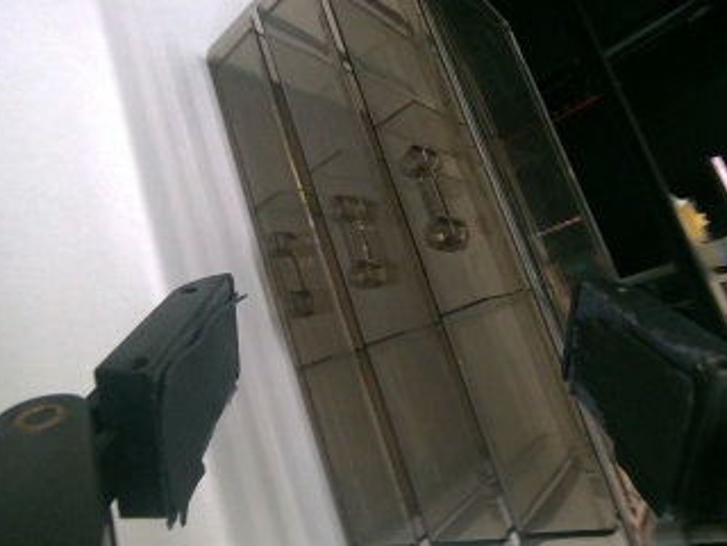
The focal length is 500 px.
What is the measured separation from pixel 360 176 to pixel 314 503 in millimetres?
124

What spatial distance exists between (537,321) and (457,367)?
3.0cm

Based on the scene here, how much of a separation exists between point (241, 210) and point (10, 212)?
3.45 inches

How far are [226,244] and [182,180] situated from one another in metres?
0.030

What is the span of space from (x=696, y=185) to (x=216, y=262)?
5.931ft

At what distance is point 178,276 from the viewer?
0.177m

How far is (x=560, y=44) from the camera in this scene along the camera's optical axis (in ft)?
5.564

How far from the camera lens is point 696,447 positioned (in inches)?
2.62

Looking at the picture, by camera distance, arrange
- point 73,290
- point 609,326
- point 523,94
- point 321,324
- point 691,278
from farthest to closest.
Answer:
point 691,278, point 523,94, point 321,324, point 73,290, point 609,326

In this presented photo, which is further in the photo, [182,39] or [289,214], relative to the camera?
[182,39]

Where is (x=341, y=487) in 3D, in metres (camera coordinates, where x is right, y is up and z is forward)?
(-0.008, -0.083, 0.190)

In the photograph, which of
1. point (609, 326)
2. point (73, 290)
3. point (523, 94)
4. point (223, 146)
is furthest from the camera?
point (523, 94)

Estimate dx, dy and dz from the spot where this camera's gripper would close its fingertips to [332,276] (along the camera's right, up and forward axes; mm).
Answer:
(-19, 5, 75)

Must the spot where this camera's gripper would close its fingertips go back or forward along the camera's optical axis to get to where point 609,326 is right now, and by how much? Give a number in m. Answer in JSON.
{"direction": "back", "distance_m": 0.027}

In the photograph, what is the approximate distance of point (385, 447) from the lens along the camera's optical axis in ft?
0.581

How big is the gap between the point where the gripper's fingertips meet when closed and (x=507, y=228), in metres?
0.055

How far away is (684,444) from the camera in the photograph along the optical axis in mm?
68

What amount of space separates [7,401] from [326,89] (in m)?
0.144

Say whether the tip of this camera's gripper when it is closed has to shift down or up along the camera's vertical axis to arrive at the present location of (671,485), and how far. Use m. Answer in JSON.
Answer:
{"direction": "down", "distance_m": 0.024}

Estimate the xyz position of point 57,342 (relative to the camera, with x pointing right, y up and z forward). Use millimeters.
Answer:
(-88, -20, 140)

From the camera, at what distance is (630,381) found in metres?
0.079

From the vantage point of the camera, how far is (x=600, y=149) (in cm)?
167.6

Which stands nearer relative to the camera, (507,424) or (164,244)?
(507,424)

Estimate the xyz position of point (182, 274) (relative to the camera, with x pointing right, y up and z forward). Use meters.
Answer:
(-0.066, 0.000, 0.180)

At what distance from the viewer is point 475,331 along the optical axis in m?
0.156

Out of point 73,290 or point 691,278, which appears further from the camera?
point 691,278

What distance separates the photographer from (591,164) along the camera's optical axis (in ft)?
5.539
